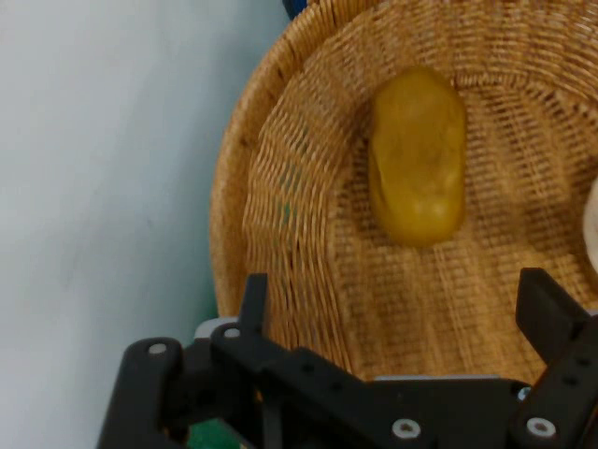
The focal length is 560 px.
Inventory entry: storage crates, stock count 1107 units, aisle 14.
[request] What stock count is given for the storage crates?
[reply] 1107 units
[request] Next, the distance between the spot at (539, 188) and the oblong yellow-brown potato at (419, 158).
[reply] Somewhere around 77 mm.
[request] Which is more close to camera, the oblong yellow-brown potato at (419, 158) or the spot at (473, 69)?
[reply] Closer: the oblong yellow-brown potato at (419, 158)
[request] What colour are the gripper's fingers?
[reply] The gripper's fingers are black.
[request] How much distance separates the camera from the spot at (113, 247)?
[reply] 407 mm.
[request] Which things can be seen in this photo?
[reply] A woven basket, an oblong yellow-brown item, part of a white object, a black gripper and a pale surface.
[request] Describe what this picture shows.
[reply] A black gripper is held over a round woven basket containing an oblong yellow-brown item that looks like a potato, with part of a white object at the right edge.
